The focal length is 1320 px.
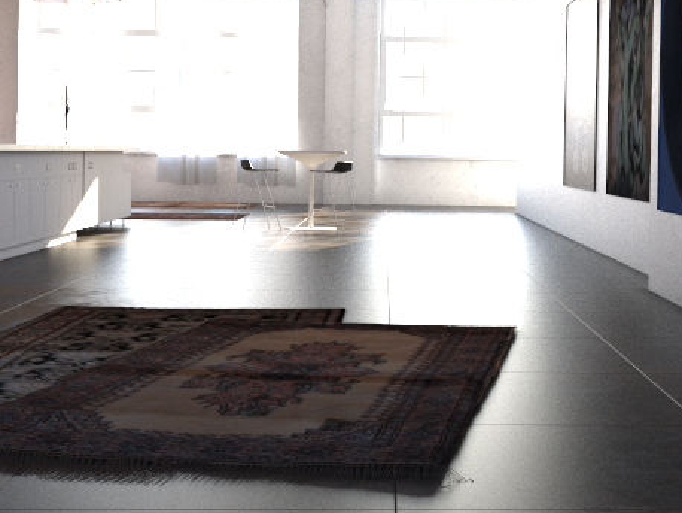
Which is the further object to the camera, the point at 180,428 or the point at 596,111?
the point at 596,111

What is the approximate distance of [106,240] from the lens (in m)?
13.6

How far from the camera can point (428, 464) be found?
3.96 meters

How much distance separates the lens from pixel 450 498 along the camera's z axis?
3688mm

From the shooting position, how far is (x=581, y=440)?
441cm

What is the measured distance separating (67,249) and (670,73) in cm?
619

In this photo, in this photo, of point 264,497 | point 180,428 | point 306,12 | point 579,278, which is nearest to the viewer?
point 264,497

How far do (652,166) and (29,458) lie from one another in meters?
5.99

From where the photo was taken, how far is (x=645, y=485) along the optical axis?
3.82 metres

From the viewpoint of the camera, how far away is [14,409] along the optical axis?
186 inches

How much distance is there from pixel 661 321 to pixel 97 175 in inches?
330

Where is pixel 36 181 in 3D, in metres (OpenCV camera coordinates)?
(-2.69, -0.68, 12.00)

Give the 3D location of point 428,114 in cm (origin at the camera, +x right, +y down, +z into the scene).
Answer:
(156, -254, 2344)

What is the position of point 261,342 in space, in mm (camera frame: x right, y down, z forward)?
(-374, 405, 6406)

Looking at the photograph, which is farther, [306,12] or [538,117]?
[306,12]

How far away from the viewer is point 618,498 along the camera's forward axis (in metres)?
3.68

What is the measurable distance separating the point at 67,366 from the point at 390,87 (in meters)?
18.1

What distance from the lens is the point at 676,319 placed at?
7595 mm

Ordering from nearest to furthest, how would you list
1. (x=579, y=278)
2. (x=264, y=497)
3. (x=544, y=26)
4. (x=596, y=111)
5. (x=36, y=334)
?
(x=264, y=497) < (x=36, y=334) < (x=579, y=278) < (x=596, y=111) < (x=544, y=26)

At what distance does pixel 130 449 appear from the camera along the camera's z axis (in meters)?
4.22

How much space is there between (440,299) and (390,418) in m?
3.99

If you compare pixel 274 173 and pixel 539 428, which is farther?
pixel 274 173

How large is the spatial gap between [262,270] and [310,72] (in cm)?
1310
